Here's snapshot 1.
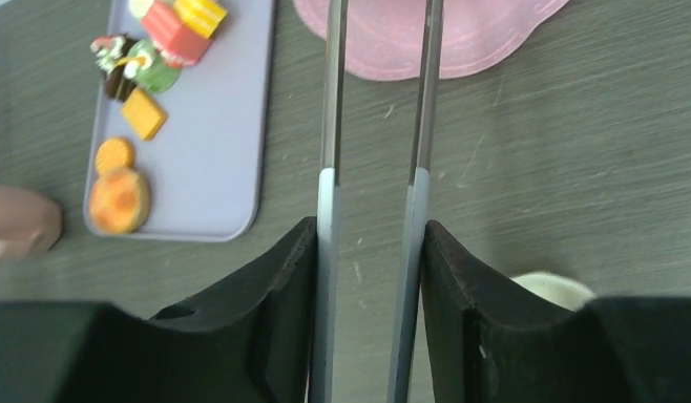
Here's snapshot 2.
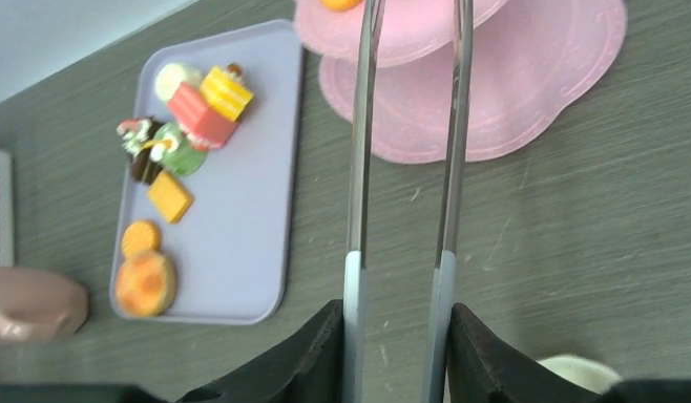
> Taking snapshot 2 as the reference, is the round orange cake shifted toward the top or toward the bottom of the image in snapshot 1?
Toward the top.
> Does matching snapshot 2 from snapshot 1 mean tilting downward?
No.
